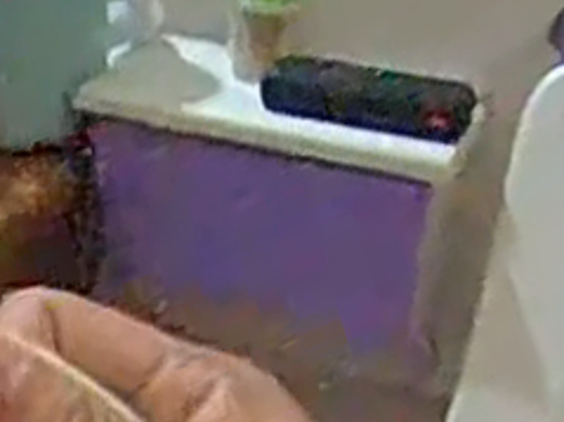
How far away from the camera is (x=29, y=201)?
0.993 meters

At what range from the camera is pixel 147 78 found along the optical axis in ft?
3.637

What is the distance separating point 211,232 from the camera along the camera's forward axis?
42.85 inches

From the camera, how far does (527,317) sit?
1.021m

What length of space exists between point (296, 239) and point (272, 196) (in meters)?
0.033

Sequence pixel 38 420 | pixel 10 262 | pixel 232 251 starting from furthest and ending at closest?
pixel 232 251, pixel 10 262, pixel 38 420

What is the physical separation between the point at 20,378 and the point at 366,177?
77.8cm

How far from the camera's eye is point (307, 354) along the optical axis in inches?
41.26

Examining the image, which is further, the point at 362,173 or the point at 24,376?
the point at 362,173

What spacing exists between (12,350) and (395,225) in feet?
2.525

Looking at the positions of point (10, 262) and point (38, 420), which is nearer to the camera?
point (38, 420)

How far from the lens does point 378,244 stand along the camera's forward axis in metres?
1.028

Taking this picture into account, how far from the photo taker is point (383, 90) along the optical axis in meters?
1.019

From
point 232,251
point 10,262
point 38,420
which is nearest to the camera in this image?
point 38,420

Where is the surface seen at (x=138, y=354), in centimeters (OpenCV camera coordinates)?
(-2.6, 2.6, 28.5)

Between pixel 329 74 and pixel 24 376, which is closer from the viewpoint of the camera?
pixel 24 376

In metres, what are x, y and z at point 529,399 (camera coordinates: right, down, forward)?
(0.158, 0.121, 1.030)

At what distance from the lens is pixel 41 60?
1.017 metres

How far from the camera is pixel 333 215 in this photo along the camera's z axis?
1046mm

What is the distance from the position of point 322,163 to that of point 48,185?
0.182m

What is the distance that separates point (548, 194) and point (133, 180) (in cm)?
29.1

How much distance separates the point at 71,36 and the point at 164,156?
0.129m

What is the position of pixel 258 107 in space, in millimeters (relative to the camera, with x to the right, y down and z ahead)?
(-16, -70, 1054)
